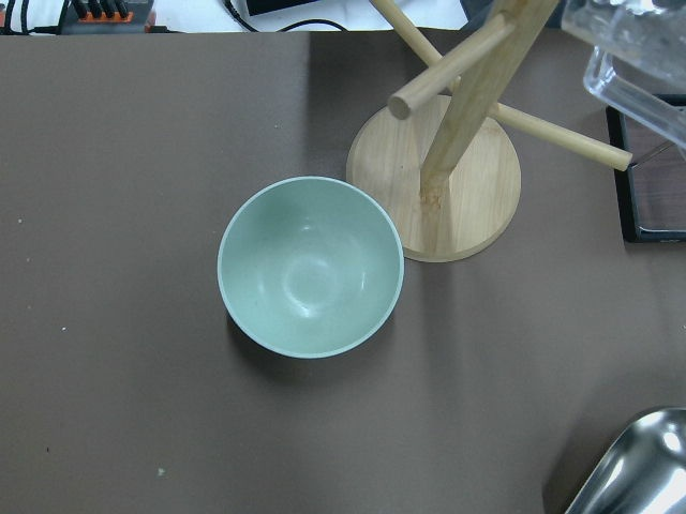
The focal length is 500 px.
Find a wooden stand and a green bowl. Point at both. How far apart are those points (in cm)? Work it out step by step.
Wooden stand: at (442, 168), depth ≈ 37.9 cm
Green bowl: at (311, 265), depth ≈ 40.6 cm
Offset in the image plane ≈ 12.6 cm
Depth offset = 40.6 - 37.9 = 2.7 cm
Distance = √(offset in the image plane² + depth offset²) = √(12.6² + 2.7²) = 12.9 cm
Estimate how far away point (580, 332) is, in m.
0.408
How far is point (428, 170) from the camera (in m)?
0.393
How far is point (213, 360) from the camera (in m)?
0.397
